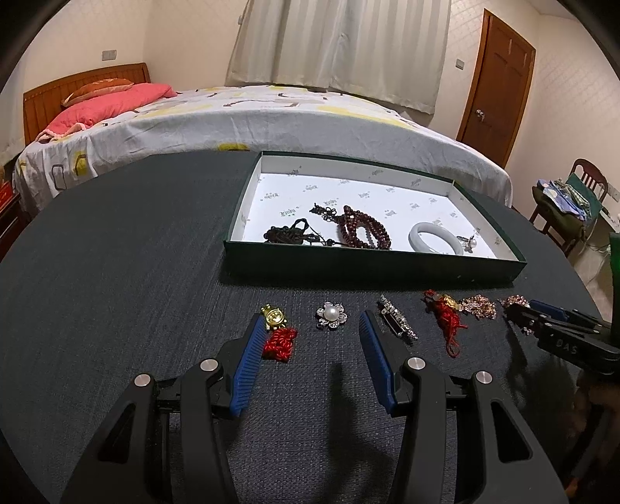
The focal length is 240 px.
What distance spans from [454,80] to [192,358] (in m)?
2.415

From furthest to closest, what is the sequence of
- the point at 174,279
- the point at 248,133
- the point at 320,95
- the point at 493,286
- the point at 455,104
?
the point at 455,104
the point at 320,95
the point at 248,133
the point at 493,286
the point at 174,279

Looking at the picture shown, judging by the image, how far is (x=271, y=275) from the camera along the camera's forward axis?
181 mm

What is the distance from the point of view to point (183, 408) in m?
0.052

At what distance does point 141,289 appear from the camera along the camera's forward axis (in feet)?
0.512

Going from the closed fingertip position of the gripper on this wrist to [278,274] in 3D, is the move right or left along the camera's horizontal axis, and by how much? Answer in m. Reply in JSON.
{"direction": "left", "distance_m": 0.026}

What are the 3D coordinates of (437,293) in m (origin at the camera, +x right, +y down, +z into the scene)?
(0.114, 0.031, 0.195)

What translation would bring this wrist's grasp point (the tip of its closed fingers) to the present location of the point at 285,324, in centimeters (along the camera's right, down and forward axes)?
(-1.9, 0.9, 2.5)

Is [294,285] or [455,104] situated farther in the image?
[455,104]

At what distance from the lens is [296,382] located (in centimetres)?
12.7

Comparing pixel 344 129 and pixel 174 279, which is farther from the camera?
pixel 344 129

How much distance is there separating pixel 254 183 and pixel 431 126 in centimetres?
210.9

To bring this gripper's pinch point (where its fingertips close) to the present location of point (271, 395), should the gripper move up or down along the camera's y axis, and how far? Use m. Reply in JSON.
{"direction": "down", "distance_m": 0.043}

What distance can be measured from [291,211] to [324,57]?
174.5 cm

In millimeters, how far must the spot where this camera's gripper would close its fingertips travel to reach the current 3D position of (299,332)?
29

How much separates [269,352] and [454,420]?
0.439 ft

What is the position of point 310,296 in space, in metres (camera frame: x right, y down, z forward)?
(-0.002, 0.028, 0.177)

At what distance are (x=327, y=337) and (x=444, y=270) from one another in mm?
123

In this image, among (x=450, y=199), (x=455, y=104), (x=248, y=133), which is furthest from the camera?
(x=455, y=104)

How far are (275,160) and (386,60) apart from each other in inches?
69.68

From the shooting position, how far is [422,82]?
4.491 feet

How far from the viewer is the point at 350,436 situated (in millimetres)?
105

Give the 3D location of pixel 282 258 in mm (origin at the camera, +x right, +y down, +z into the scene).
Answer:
(-22, -1, 169)

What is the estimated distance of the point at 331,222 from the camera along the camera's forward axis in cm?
25.2

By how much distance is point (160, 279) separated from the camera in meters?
0.167

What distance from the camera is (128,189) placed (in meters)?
0.283

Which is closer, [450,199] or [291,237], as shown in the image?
[291,237]
